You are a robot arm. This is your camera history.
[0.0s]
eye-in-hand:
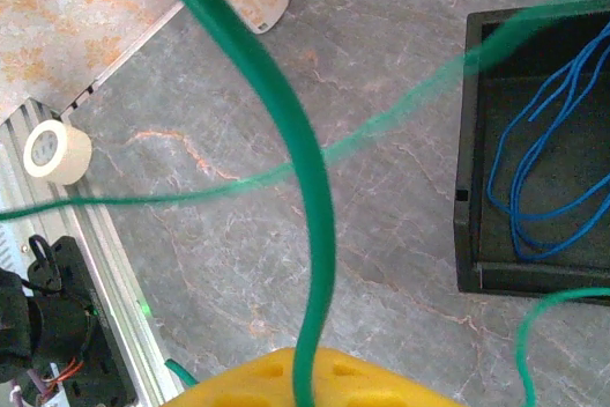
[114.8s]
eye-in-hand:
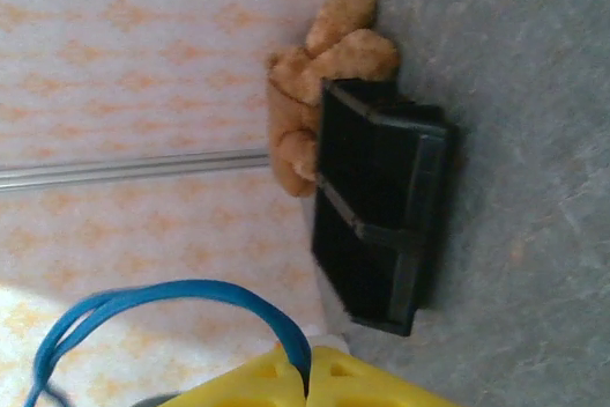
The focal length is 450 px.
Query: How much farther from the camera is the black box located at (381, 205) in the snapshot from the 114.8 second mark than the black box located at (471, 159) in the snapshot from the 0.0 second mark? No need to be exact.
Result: 208mm.
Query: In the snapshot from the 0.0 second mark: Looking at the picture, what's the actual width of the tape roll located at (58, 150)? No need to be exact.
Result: 76mm.
